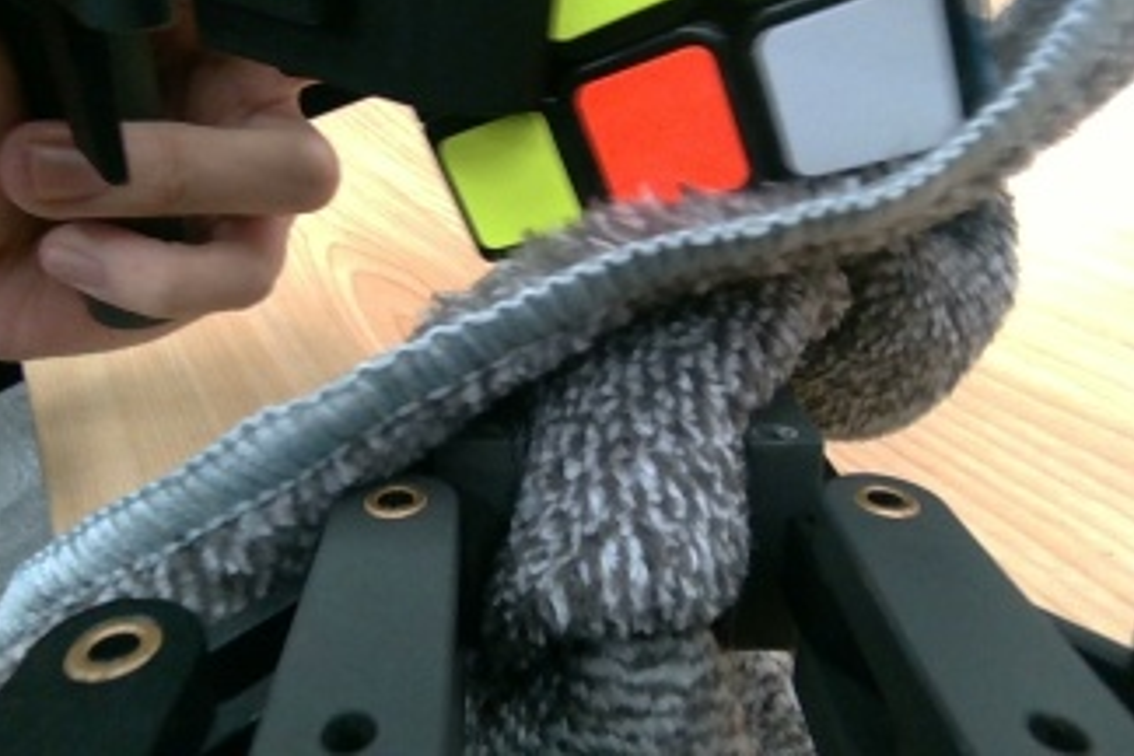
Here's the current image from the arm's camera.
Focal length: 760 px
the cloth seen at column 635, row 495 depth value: 6.8 centimetres
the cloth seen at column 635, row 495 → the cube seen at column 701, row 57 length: 4.0 centimetres
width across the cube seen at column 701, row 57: 1.4 centimetres
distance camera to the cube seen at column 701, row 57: 7.0 centimetres
